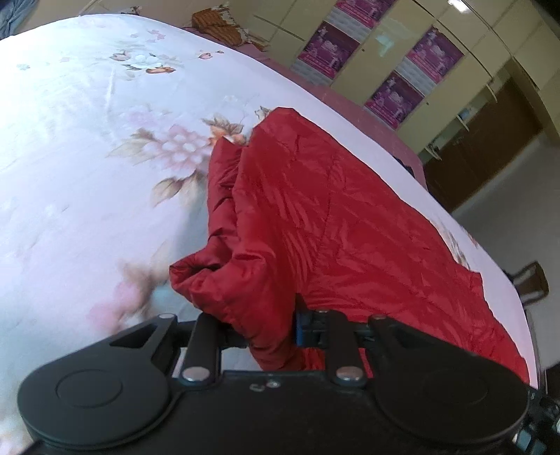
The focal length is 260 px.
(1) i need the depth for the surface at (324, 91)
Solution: 1518 mm.
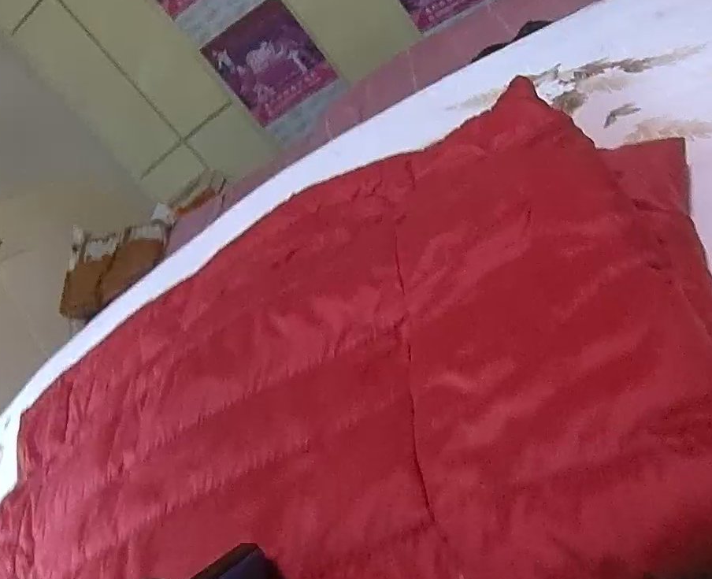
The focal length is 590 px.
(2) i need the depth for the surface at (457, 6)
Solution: 2097 mm.
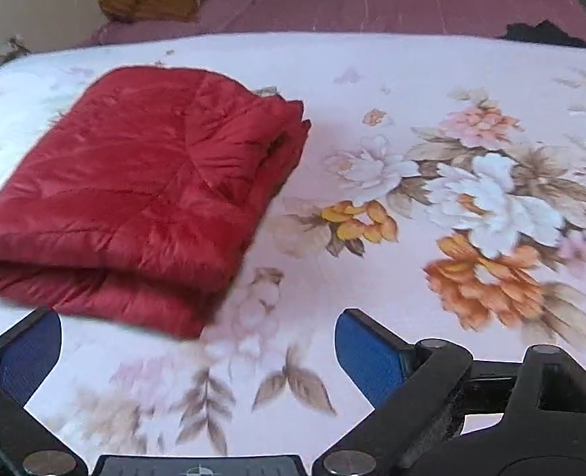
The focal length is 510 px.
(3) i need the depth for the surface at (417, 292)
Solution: 354 mm.
